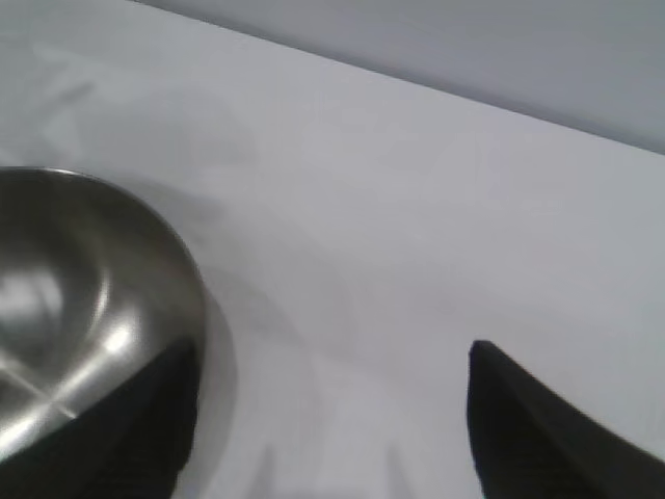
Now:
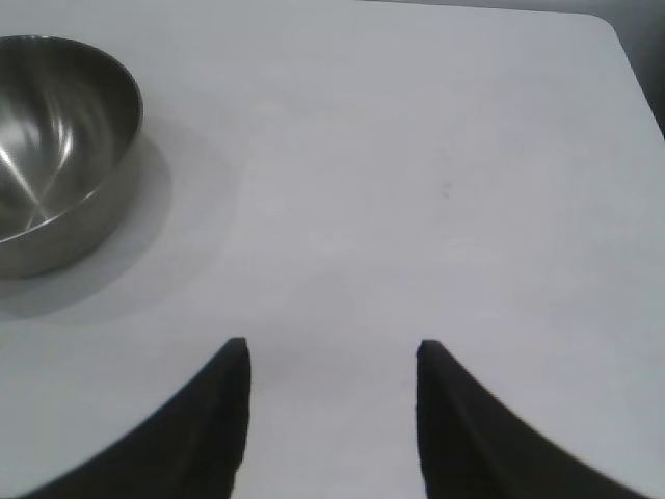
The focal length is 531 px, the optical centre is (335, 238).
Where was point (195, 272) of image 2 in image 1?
out of view
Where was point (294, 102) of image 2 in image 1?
[421, 312]
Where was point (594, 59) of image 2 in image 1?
out of view
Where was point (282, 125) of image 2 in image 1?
[397, 352]
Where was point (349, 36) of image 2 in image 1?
[518, 206]
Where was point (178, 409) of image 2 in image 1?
on the gripper
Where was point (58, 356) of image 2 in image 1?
out of view
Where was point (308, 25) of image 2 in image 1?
[463, 173]
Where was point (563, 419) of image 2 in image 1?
out of view
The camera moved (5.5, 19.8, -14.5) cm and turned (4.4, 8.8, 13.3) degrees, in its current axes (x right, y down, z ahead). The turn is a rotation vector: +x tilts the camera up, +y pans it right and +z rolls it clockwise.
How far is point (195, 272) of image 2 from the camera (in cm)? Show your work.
Same point in image 1: out of view, so can't triangulate
Estimated depth ≈ 38.9 cm
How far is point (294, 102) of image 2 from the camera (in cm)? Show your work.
Same point in image 1: (421, 312)
Lens distortion: small
Corrected for the turn = (421, 312) rotated by (-4.4, -8.8, -13.3) degrees = (359, 340)
Shift in y = 340 - 102 = 238 px
Pixels from centre = 340 - 238 = 102 px
Depth = (focal length * move down - pixels from centre * move ahead) / shift = (531 * 19.8 - 102 * (-14.5)) / 238 = (10513.8 - (-1479)) / 238 = 11992.8 / 238 = 50.4 cm
